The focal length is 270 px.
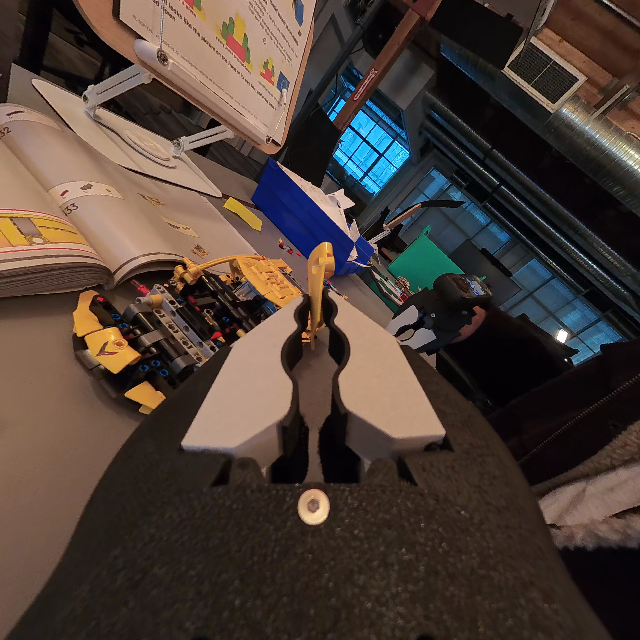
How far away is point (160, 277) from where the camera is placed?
0.843ft

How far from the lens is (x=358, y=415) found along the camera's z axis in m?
0.071

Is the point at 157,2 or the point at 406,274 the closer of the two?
the point at 157,2

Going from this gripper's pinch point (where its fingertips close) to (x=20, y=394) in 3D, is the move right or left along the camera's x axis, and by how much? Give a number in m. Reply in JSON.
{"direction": "left", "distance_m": 0.148}

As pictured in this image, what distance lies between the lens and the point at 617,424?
0.283 metres

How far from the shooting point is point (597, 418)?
295 mm

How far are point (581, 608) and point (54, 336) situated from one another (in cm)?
23.6

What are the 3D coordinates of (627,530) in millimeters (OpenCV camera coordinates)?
(239, 164, 209)

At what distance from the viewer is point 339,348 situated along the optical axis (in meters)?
0.102

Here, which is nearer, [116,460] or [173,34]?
[116,460]

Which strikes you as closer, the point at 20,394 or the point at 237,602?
the point at 237,602

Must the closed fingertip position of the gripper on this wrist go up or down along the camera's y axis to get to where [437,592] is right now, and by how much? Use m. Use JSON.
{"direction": "down", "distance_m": 0.055}

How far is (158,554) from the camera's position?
4.4cm

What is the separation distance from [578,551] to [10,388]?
0.398 metres

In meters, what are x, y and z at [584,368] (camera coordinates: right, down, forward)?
(0.326, 0.060, 0.331)

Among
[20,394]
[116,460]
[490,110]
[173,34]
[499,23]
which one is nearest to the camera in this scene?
[116,460]

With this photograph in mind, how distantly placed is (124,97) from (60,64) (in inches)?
16.74

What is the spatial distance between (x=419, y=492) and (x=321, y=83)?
933 mm

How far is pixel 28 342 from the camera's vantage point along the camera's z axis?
5.91 inches

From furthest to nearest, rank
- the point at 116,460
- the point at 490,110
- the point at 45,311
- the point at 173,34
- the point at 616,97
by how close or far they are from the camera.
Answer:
the point at 490,110, the point at 616,97, the point at 173,34, the point at 45,311, the point at 116,460

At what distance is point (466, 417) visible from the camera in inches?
2.79

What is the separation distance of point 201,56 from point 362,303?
20.31 inches

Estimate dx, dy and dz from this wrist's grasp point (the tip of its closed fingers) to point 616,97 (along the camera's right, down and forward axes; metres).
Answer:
(2.736, -2.038, 2.325)

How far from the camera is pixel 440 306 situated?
403 mm

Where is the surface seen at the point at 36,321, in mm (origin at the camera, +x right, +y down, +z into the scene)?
(-169, 1, 160)

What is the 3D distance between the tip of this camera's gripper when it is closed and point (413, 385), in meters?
0.085

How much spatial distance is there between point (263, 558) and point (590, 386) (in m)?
0.426
